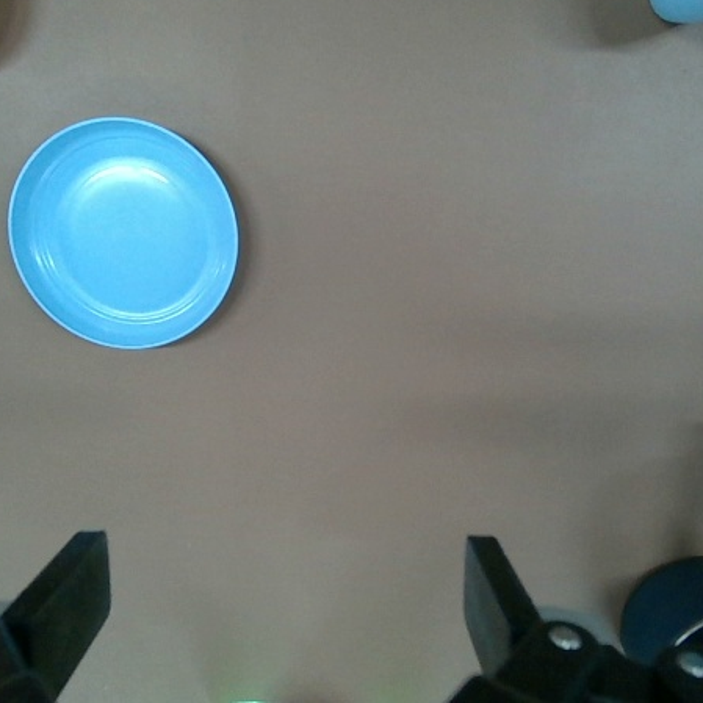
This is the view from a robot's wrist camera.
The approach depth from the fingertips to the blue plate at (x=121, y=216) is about 15.2 inches.
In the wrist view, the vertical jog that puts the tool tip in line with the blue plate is 4.5 inches up.
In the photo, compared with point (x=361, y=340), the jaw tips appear lower.
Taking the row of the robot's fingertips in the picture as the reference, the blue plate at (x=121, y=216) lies above it.
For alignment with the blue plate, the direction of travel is left.
